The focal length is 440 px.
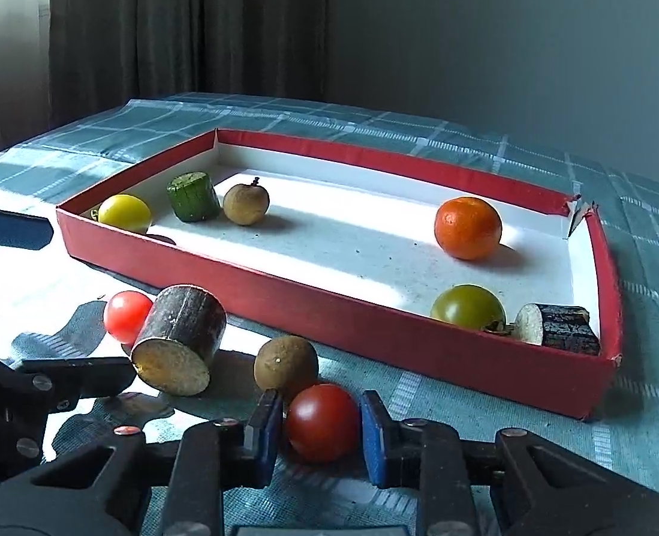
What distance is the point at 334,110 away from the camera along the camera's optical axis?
0.625 m

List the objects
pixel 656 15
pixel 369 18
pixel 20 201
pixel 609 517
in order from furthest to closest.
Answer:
pixel 369 18, pixel 656 15, pixel 20 201, pixel 609 517

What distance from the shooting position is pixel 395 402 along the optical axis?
177mm

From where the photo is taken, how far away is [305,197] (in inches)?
13.31

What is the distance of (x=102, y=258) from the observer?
240 mm

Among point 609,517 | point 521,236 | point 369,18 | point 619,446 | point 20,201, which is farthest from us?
point 369,18

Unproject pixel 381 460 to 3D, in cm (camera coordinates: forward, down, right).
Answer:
(9.3, 4.3, 1.2)

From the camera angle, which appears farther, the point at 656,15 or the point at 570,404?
the point at 656,15

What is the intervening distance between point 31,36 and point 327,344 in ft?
3.150

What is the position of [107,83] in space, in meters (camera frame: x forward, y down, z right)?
(0.889, -0.436, -0.508)

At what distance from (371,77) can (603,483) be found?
1344 millimetres

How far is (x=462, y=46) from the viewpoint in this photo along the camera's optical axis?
1047mm

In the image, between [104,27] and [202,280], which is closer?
[202,280]

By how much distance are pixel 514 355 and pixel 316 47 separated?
134.7 centimetres

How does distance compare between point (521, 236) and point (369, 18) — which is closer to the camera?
point (521, 236)

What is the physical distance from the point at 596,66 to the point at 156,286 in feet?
3.510

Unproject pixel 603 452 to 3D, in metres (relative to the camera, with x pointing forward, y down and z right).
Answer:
(0.150, 0.074, 0.115)

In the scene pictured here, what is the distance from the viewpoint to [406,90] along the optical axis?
120.8 centimetres

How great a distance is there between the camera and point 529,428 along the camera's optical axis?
16.4 cm

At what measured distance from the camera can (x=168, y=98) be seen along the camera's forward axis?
701 millimetres

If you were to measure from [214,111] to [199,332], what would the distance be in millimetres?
504

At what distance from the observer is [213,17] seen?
0.962 m

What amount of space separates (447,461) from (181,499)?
0.158 feet
